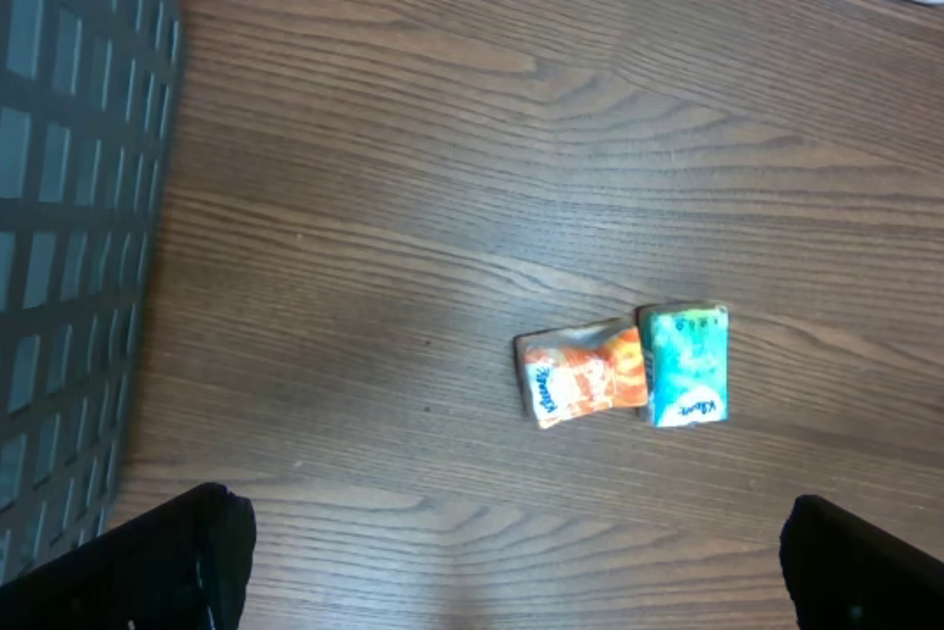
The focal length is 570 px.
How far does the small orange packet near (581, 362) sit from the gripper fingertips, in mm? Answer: I estimate 250 millimeters.
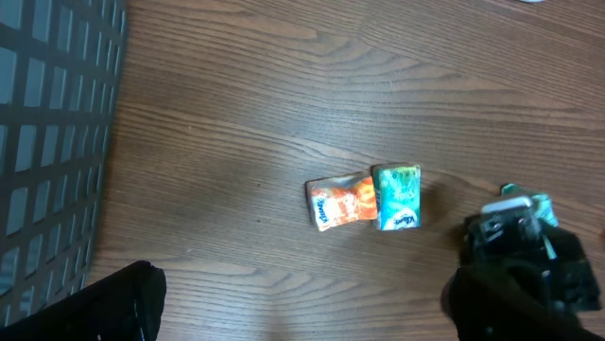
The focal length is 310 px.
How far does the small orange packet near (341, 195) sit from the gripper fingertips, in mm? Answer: I estimate 249 millimeters.
